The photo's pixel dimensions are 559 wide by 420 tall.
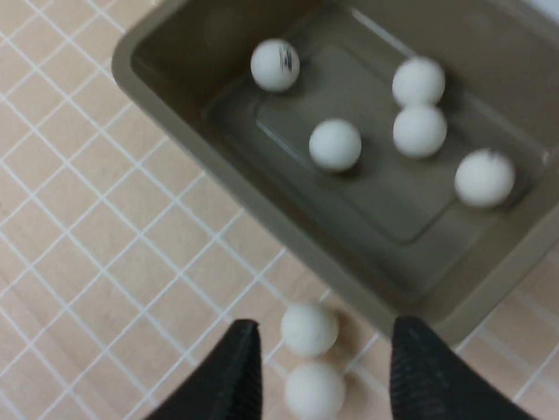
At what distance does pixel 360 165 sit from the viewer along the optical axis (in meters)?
0.417

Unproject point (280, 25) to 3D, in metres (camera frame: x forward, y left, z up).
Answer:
(0.458, -0.001, 0.158)

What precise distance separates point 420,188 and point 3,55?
0.397 metres

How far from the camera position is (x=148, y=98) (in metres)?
0.363

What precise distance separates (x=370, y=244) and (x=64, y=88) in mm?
305

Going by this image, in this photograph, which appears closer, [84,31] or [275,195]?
[275,195]

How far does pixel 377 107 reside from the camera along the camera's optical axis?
1.415 feet

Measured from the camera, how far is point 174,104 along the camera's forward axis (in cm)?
39.0

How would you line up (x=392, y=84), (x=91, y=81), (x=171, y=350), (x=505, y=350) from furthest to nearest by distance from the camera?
(x=91, y=81) > (x=392, y=84) > (x=171, y=350) > (x=505, y=350)

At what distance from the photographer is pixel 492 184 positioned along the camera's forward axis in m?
0.362

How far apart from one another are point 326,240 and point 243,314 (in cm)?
8.4

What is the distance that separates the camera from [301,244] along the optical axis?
1.031ft

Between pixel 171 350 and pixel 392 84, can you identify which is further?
pixel 392 84

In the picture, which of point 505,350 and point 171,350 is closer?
point 505,350

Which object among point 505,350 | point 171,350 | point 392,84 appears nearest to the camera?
point 505,350

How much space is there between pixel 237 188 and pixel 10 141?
0.256 meters

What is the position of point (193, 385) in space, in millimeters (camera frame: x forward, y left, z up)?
(87, 14, -29)

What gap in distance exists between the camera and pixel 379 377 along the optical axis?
0.368 meters

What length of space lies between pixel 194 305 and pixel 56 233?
133 mm

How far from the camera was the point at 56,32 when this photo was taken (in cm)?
50.5

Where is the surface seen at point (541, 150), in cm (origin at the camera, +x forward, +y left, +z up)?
(39.7, -20.0, 4.6)

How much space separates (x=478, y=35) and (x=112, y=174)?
12.08 inches

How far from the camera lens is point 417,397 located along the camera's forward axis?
9.3 cm
